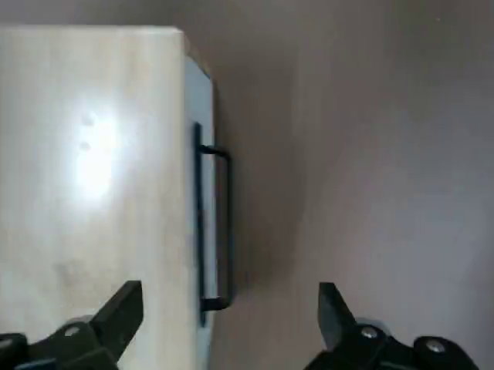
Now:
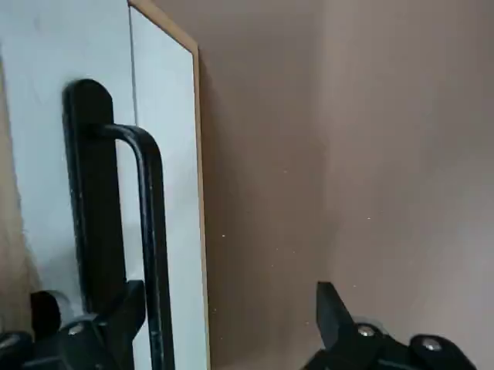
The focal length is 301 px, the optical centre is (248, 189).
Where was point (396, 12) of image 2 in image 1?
[340, 65]
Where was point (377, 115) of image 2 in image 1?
[328, 127]
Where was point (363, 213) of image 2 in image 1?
[318, 189]
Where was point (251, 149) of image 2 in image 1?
[247, 147]
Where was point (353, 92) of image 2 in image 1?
[314, 113]
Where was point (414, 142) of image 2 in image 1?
[349, 145]
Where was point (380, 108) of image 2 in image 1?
[330, 123]
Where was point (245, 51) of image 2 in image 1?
[245, 80]
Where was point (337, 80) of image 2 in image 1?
[304, 104]
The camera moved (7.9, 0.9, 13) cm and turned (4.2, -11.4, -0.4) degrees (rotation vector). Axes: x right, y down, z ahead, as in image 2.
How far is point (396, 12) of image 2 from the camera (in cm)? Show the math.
In image 1: (340, 65)
Lens distortion: small
With the camera's turn undone = (340, 65) rotated by (-4.2, 11.4, 0.4) degrees = (408, 82)
Shift in y = 82 − 12 = 70 px
Pixels from centre = 82 − 189 = -107 px
Depth = (focal length × move down − pixels from centre × move ahead) ÷ shift = (301 × 0.9 − (-107) × 13) ÷ 70 = (270.9 − (-1391)) ÷ 70 = 1661.9 ÷ 70 = 23.7 cm
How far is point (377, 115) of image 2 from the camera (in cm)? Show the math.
In image 1: (328, 127)
Lens distortion: small
With the camera's turn undone = (328, 127) rotated by (-4.2, 11.4, 0.4) degrees = (396, 147)
Shift in y = 147 − 115 = 32 px
Pixels from centre = 147 − 189 = -42 px
Depth = (focal length × move down − pixels from centre × move ahead) ÷ shift = (301 × 0.9 − (-42) × 13) ÷ 32 = (270.9 − (-546)) ÷ 32 = 816.9 ÷ 32 = 25.5 cm
